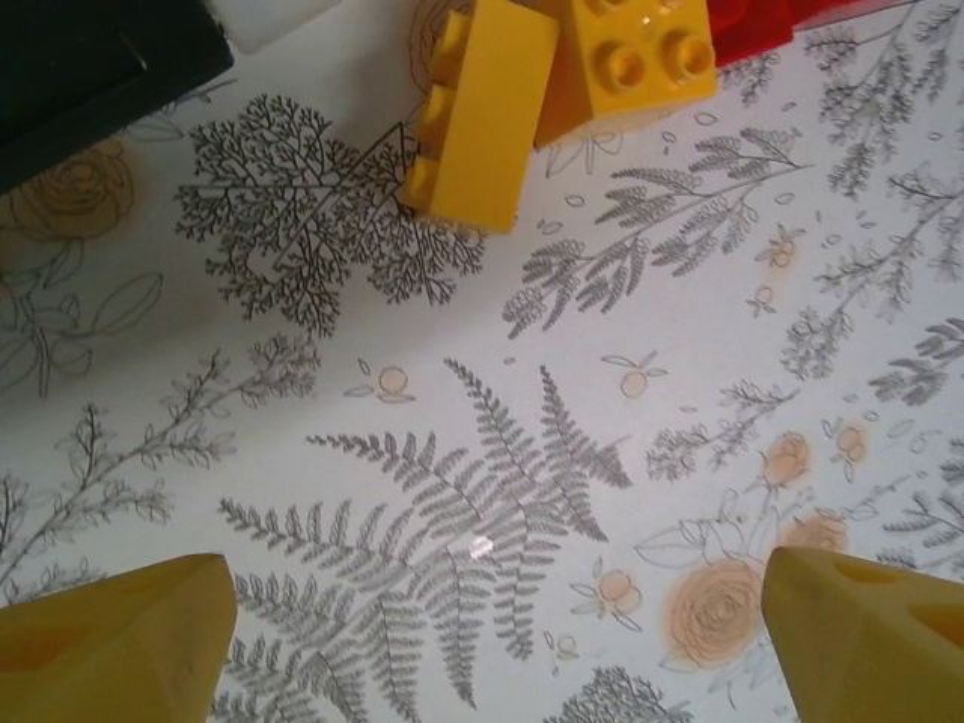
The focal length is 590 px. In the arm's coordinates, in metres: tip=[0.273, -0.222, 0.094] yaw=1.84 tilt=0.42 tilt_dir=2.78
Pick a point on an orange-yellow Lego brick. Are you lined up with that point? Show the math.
Orange-yellow Lego brick: at (490, 68)
Where the gripper would land: (426, 452)
Offset right in the image ≈ 0.010 m
Offset up in the image ≈ 0.094 m
Image right, in the arm's axes = (cos(yaw), sin(yaw)) = (cos(1.84), sin(1.84)) = (-0.266, 0.964)
Image up, in the arm's axes = (-sin(yaw), cos(yaw)) = (-0.964, -0.266)
Move = offset right × image right + offset up × image up = 0.010 × (-0.266, 0.964) + 0.094 × (-0.964, -0.266) = (-0.093, -0.015) m
New position = tip + move = (0.273, -0.222) + (-0.093, -0.015) = (0.180, -0.237) m
Distance to move = √((-0.093)² + (-0.015)²) = 0.094 m
Lined up (within 0.02 m)? 0.094 ≥ 0.02, so no
